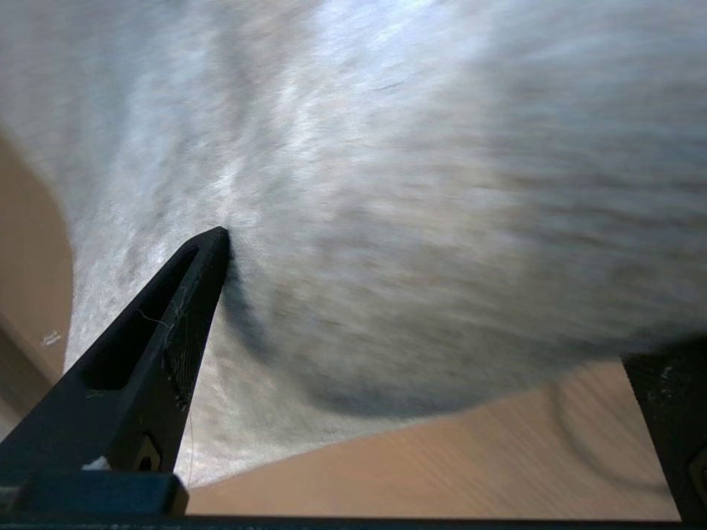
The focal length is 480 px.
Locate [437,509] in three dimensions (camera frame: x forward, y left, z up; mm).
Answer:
(259, -47, -136)

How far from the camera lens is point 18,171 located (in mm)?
376

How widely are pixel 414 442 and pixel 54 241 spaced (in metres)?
0.36

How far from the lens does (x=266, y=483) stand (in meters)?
0.37

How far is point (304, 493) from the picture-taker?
350 mm

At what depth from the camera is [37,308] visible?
53.3 centimetres

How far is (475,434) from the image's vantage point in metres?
0.21

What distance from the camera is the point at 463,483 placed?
232mm

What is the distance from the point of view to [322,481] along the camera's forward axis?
0.32 m

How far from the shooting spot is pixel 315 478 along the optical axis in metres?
0.32

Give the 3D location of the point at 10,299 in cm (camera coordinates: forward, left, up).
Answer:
(56.0, 39.7, -4.0)

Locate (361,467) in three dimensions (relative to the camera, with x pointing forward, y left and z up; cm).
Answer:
(28.2, -0.5, -12.2)

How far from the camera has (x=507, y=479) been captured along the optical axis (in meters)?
0.21

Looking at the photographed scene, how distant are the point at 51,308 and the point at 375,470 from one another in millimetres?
411
